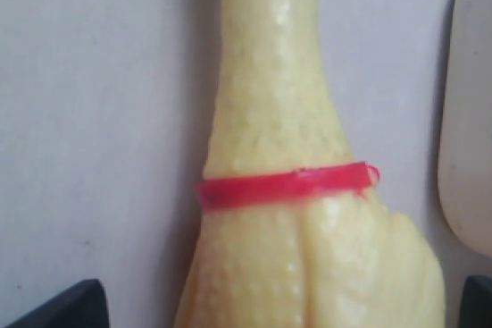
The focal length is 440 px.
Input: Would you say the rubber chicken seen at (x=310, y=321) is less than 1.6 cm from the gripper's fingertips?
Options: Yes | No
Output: No
